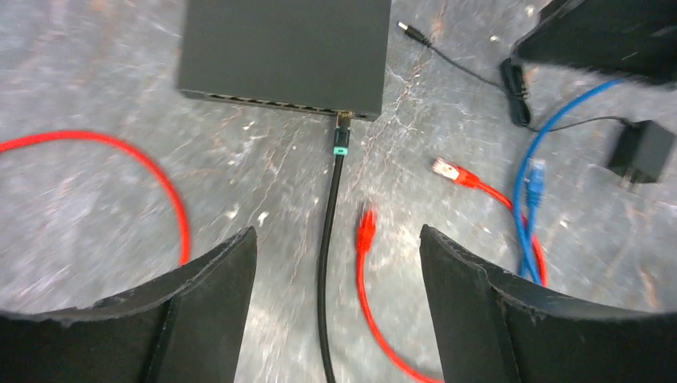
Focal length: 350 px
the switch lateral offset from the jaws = left by 0.04 m
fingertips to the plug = 0.14 m
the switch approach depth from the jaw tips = 0.18 m
